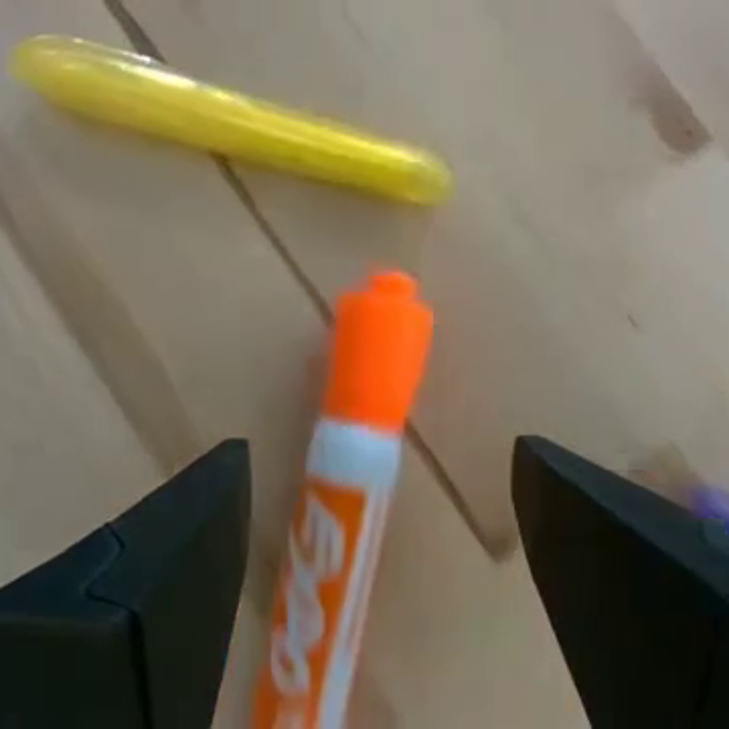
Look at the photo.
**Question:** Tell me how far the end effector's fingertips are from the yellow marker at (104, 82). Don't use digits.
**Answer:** nine centimetres

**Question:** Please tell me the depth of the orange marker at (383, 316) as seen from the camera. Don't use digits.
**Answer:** twelve centimetres

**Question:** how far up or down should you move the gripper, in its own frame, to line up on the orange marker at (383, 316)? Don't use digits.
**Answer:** up by two centimetres

